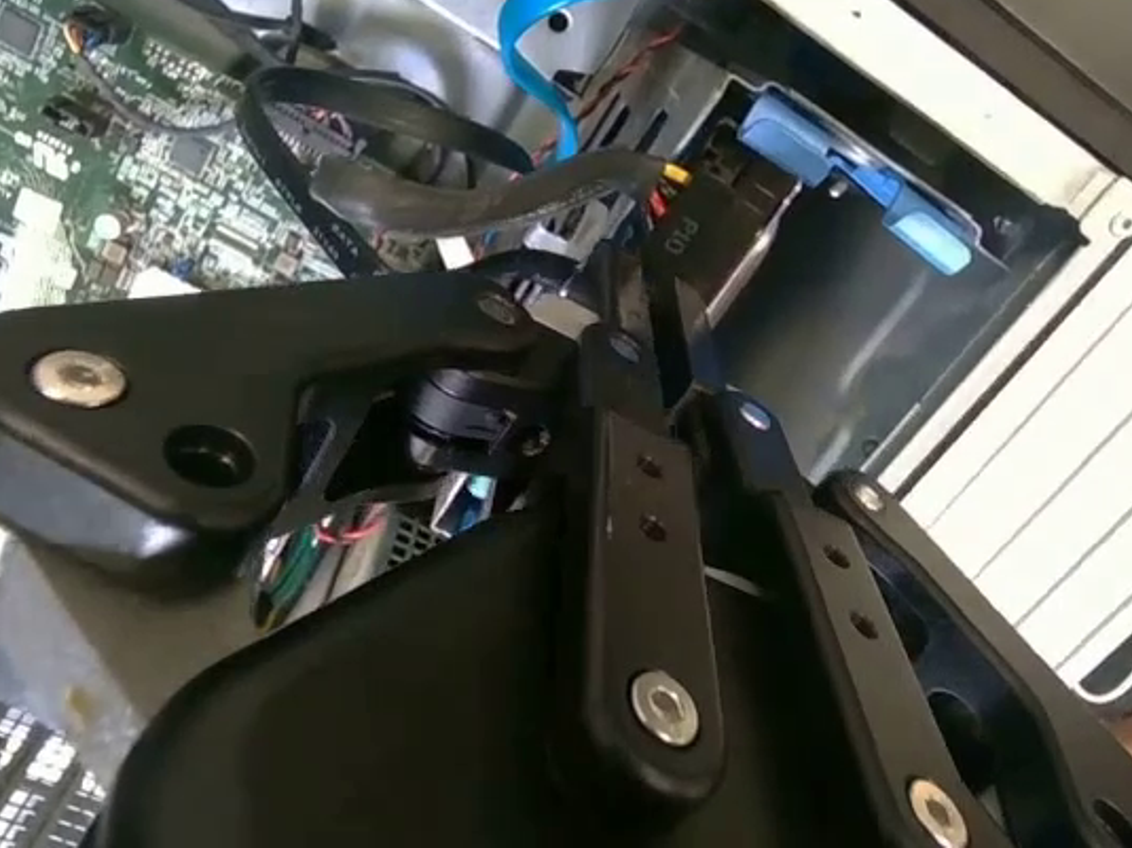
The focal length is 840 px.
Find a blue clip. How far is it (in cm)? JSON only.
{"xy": [807, 144], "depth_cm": 14.6}
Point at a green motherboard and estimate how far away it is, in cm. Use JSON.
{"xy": [60, 204], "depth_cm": 28.2}
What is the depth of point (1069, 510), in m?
0.366
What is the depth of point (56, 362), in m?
0.070
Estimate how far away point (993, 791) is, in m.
0.088
